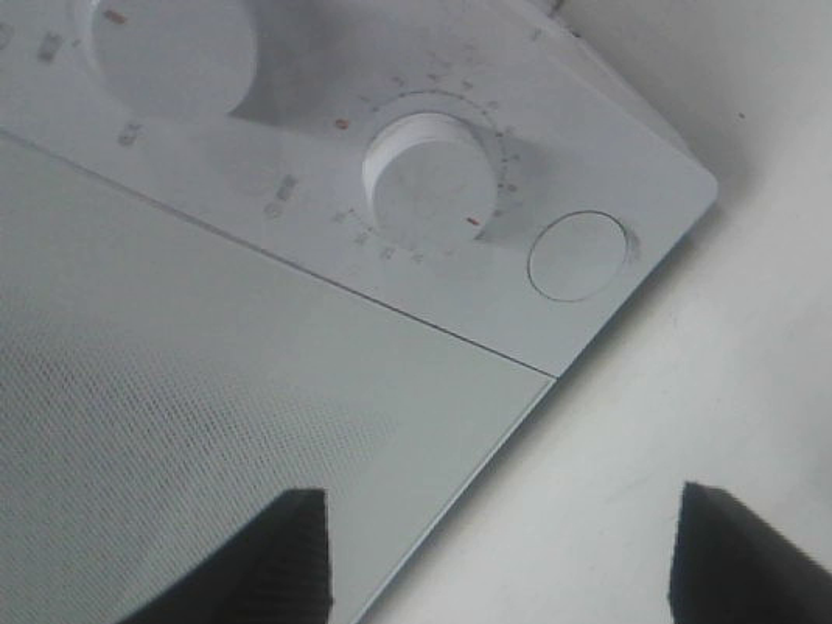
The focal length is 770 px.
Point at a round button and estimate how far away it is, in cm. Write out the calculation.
Location: (579, 255)
Edges: (541, 292), (614, 220)
Apparent span = √((614 - 541)² + (292 - 220)²) = 103 px
Real span ≈ 3.5 cm
Distance from the camera = focal length × real span / apparent span = 770 × 3.5 / 103 = 26.2 cm
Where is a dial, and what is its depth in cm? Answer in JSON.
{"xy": [174, 58], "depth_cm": 18.3}
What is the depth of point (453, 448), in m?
0.31
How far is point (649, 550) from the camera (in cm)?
25.2
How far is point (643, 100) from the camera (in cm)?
33.2
